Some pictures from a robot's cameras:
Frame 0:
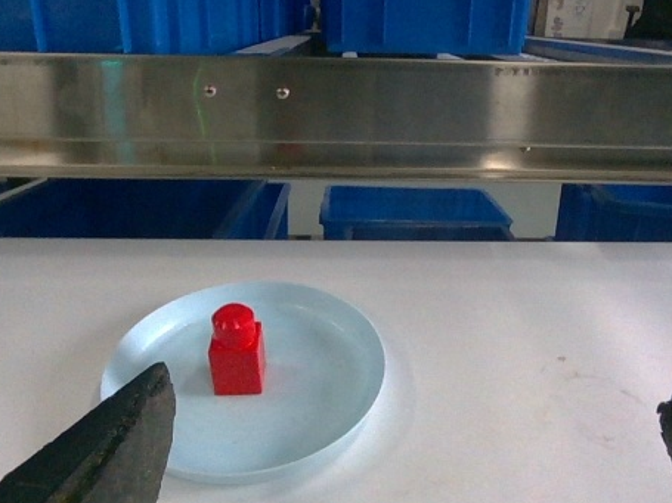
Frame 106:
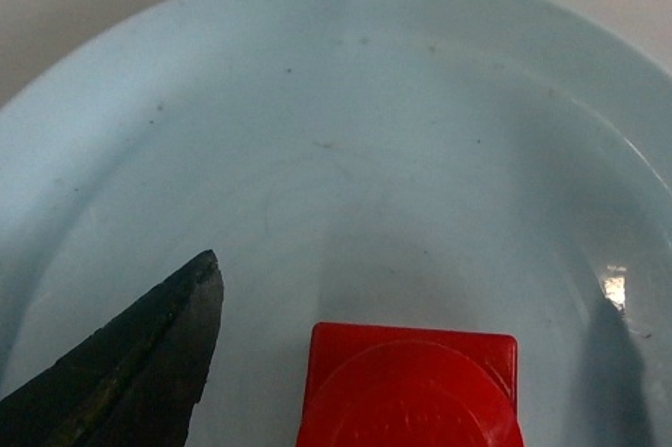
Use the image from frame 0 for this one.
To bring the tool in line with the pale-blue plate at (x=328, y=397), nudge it left.
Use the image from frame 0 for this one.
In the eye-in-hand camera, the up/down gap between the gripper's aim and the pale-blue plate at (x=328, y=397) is 20.4 centimetres down.
